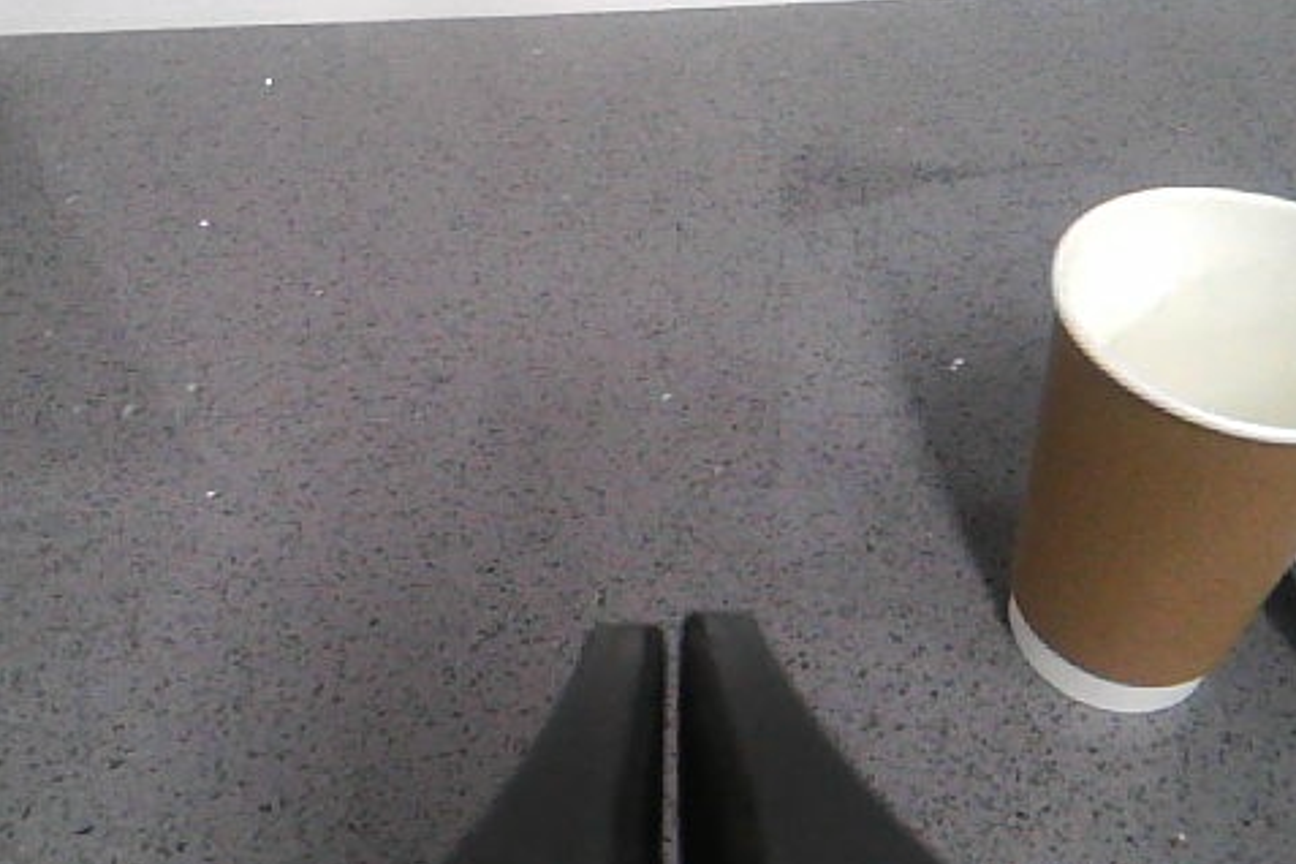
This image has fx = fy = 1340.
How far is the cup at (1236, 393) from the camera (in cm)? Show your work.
Actual span ≈ 13.4 cm
Opposite edges: (1198, 685), (1262, 198)
Apparent span = √((1262 − 1198)² + (685 − 198)²) = 491 px
Depth = focal length × actual span / apparent span = 1340 × 13.4 / 491 = 36.6 cm
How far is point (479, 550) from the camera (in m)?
0.422
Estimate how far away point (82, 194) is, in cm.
55.4
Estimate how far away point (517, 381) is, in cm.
47.9
